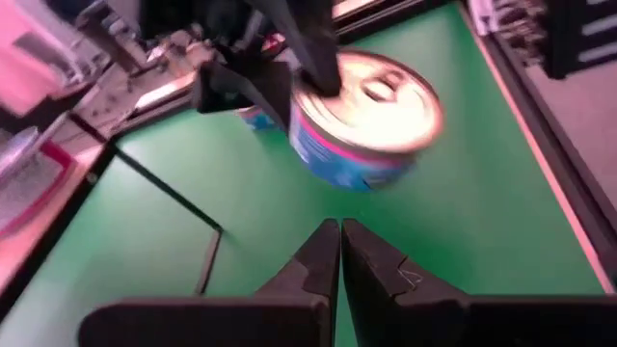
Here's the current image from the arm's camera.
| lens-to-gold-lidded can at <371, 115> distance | 6.4 in |
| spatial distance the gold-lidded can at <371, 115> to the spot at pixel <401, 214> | 4.8 in |
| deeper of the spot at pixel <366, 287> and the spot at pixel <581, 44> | the spot at pixel <581, 44> |
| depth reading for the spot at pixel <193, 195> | 16.4 in |
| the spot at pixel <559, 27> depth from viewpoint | 16.6 in |
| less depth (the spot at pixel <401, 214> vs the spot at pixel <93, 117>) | the spot at pixel <401, 214> |
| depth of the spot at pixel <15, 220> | 8.4 in |
